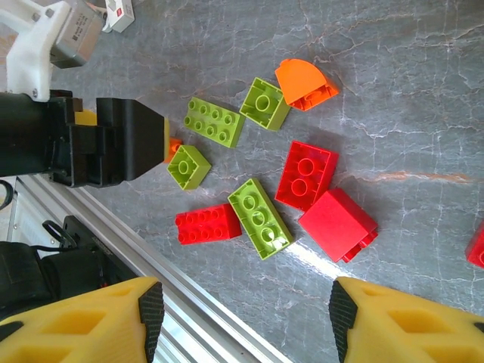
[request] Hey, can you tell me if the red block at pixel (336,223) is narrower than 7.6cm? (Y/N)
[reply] Y.
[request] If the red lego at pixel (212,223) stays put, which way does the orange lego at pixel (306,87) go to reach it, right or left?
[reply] Left.
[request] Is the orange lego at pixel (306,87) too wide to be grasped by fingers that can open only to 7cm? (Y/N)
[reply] N.
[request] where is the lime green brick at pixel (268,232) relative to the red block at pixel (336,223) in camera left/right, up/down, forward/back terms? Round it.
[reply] Left: 4cm, down: 2cm and forward: 6cm.
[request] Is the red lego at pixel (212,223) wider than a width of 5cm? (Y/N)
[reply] N.
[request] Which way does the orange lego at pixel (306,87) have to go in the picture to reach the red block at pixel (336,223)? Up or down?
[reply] Down.
